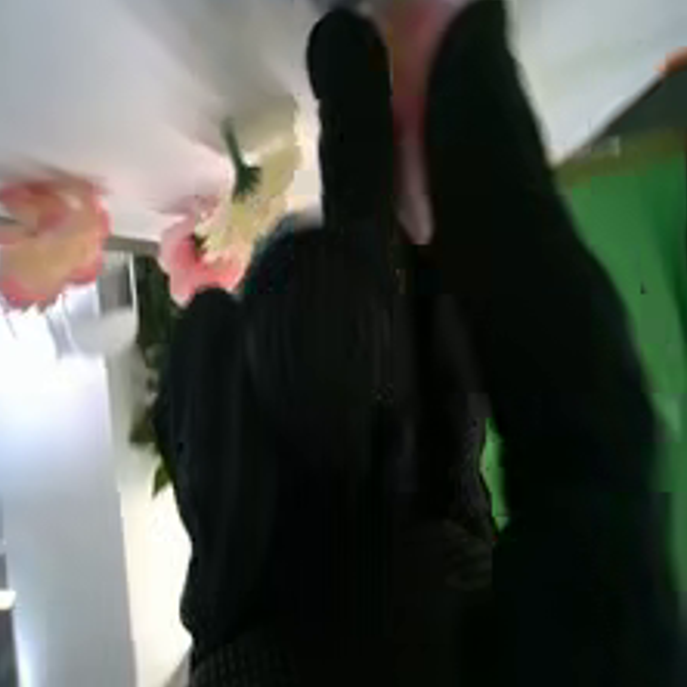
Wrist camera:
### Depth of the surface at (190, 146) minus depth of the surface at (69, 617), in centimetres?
-237 cm

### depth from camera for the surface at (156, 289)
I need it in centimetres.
252 cm

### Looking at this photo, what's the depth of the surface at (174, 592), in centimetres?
302 cm

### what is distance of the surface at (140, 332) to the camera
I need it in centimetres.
258 cm

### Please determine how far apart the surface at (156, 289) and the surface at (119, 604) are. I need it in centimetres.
131 cm

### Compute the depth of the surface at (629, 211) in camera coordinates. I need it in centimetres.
108 cm

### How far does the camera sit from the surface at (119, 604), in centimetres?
253 cm

